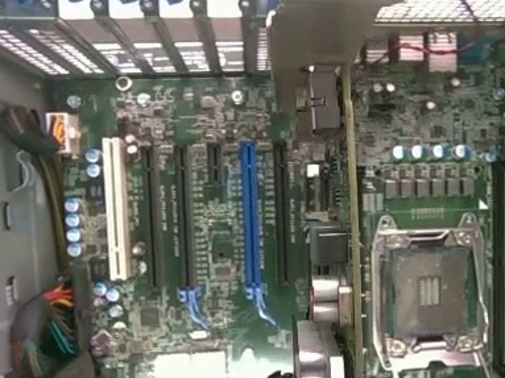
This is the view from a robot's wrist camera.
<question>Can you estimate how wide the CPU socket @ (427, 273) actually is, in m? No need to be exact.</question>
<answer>around 0.07m</answer>
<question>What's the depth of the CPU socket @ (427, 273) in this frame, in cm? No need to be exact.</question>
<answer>around 34cm</answer>
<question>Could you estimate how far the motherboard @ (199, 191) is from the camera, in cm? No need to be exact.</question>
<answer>around 33cm</answer>
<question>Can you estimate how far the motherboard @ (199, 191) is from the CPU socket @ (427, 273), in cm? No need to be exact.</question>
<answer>around 16cm</answer>
